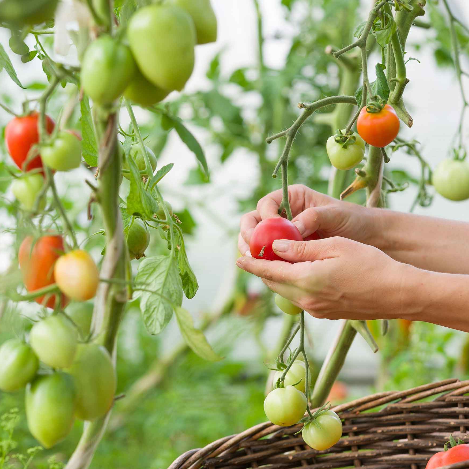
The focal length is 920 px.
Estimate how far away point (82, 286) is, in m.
0.755
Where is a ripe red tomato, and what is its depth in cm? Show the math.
Position in the image: (40, 265)
Edge pixels: (40, 238), (42, 304)
Size in pixels = √((42 − 40)² + (304 − 238)²) = 66 px
Real size ≈ 5.7 cm
Depth = focal length × real size ÷ size in pixels = 920 × 5.7 ÷ 66 = 79.5 cm
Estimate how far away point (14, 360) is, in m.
0.778
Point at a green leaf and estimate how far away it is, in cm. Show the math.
Position in the image: (158, 291)
Edge pixels: (154, 334), (159, 255)
Size in pixels = √((159 − 154)² + (334 − 255)²) = 79 px
Real size ≈ 8.2 cm
Depth = focal length × real size ÷ size in pixels = 920 × 8.2 ÷ 79 = 95.5 cm
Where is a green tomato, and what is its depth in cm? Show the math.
Position in the image: (163, 45)
Edge pixels: (152, 4), (175, 89)
Size in pixels = √((175 − 152)² + (89 − 4)²) = 88 px
Real size ≈ 7.0 cm
Depth = focal length × real size ÷ size in pixels = 920 × 7.0 ÷ 88 = 73.2 cm
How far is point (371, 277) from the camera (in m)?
1.118
